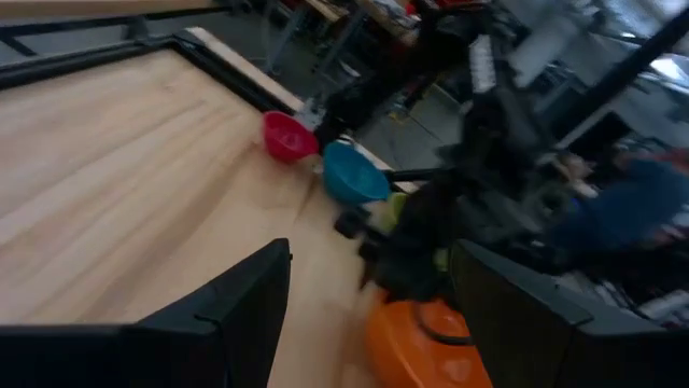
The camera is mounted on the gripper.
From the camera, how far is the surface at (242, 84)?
75.9 centimeters.
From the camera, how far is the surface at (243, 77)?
77.7 centimeters.
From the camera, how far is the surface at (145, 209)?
42.4 centimeters.
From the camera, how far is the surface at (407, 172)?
81.0 centimeters.
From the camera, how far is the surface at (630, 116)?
434.9 centimeters.
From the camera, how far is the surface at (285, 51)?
366.9 centimeters.
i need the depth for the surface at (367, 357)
47.8 centimeters.
